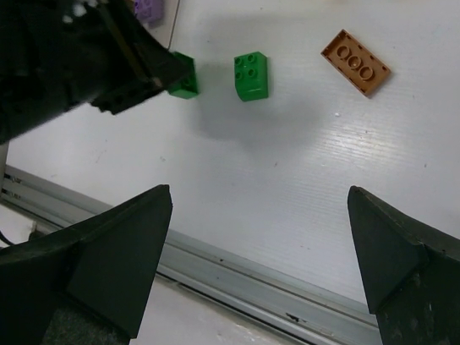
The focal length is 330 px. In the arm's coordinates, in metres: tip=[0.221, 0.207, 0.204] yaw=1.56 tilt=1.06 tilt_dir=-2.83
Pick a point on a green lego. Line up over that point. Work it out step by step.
Green lego: at (251, 65)
Where the gripper would land: (363, 191)
Error right in the image ≈ -0.108 m
Error up in the image ≈ 0.132 m
Image right, in the arm's axes = (cos(yaw), sin(yaw)) = (cos(1.56), sin(1.56)) = (0.011, 1.000)
Image up, in the arm's axes = (-sin(yaw), cos(yaw)) = (-1.000, 0.011)
Move = error right × image right + error up × image up = -0.108 × (0.011, 1.000) + 0.132 × (-1.000, 0.011) = (-0.133, -0.107) m
New position = tip + move = (0.221, 0.207) + (-0.133, -0.107) = (0.088, 0.100) m
Distance to move = √((-0.133)² + (-0.107)²) = 0.171 m
Lined up to begin with (within 0.02 m)? 0.171 ≥ 0.02, so no
